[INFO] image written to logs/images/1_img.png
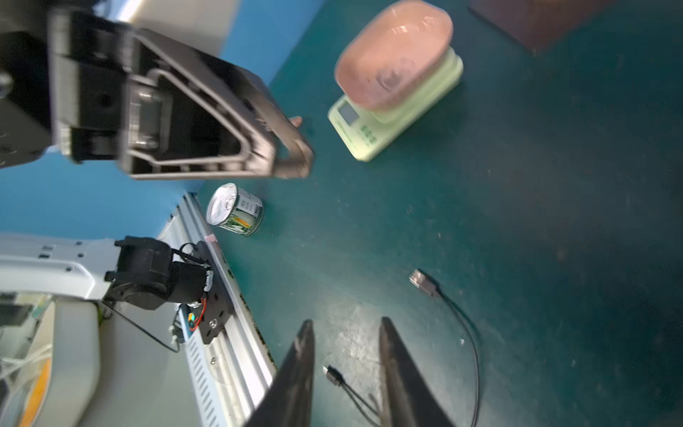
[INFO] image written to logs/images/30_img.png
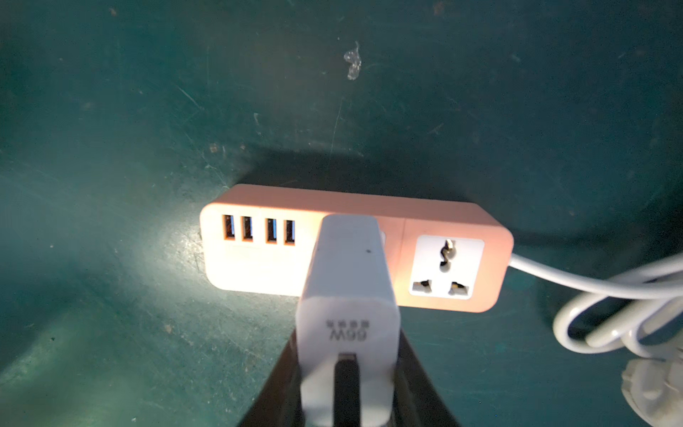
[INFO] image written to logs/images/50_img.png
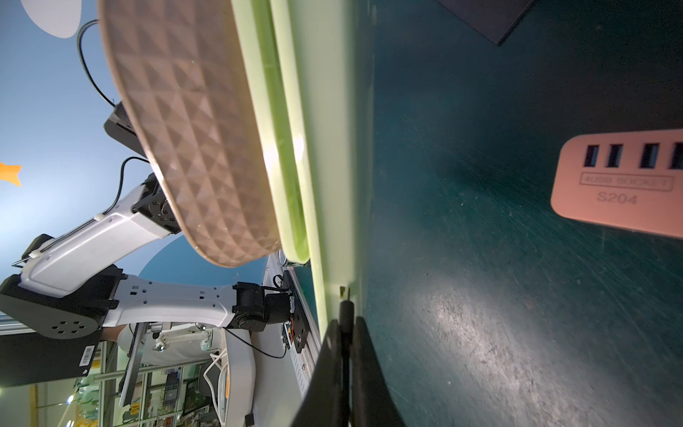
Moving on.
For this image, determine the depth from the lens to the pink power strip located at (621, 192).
5.1 inches

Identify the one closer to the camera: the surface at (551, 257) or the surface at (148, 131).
the surface at (148, 131)

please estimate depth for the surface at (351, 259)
3.7 inches

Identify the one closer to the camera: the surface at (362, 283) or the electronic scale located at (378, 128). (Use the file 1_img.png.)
the surface at (362, 283)

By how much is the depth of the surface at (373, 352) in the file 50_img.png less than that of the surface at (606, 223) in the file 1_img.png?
4.6 inches

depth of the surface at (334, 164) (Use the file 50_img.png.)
3.1 inches

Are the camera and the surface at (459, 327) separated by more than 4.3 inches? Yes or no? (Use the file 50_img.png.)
yes

